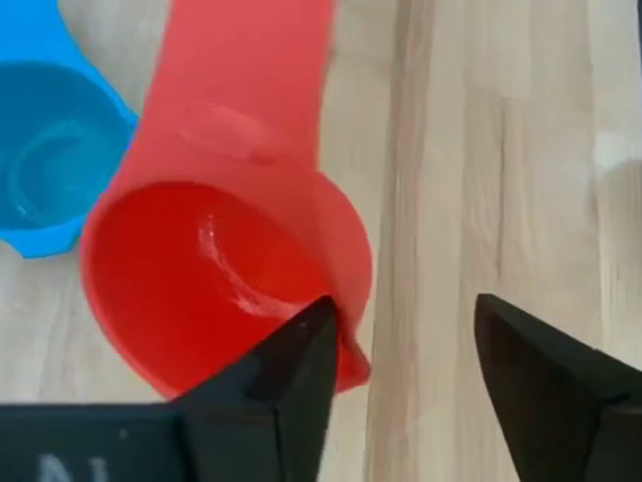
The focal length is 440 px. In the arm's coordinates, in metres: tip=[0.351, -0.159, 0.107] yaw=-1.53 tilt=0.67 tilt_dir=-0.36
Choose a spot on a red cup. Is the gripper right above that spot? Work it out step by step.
Red cup: at (224, 240)
Spot straight below the gripper: (323, 339)
Gap right in the picture: about -0.047 m
Gap up in the picture: about 0.025 m
Picture right, in the arm's axes = (cos(yaw), sin(yaw)) = (cos(-1.53), sin(-1.53)) = (0.041, -0.999)
Picture up, in the arm's axes = (-sin(yaw), cos(yaw)) = (0.999, 0.041)
Move = gap right * picture right + gap up * picture up = -0.047 * (0.041, -0.999) + 0.025 * (0.999, 0.041) = (0.023, 0.048) m
New position = tip + move = (0.351, -0.159) + (0.023, 0.048) = (0.374, -0.111) m
Length of the move = sqrt(0.023^2 + 0.048^2) = 0.053 m
Lined up (within 0.02 m)? 0.053 >= 0.02, so no
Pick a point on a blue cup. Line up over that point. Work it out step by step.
Blue cup: at (36, 122)
Spot straight below the gripper: (323, 339)
Gap right in the picture: about -0.130 m
Gap up in the picture: about 0.088 m
Picture right, in the arm's axes = (cos(yaw), sin(yaw)) = (cos(-1.53), sin(-1.53)) = (0.041, -0.999)
Picture up, in the arm's axes = (-sin(yaw), cos(yaw)) = (0.999, 0.041)
Move = gap right * picture right + gap up * picture up = -0.130 * (0.041, -0.999) + 0.088 * (0.999, 0.041) = (0.083, 0.133) m
New position = tip + move = (0.351, -0.159) + (0.083, 0.133) = (0.434, -0.026) m
Length of the move = sqrt(0.083^2 + 0.133^2) = 0.157 m
Lined up to begin with (within 0.02 m)? 0.157 >= 0.02, so no
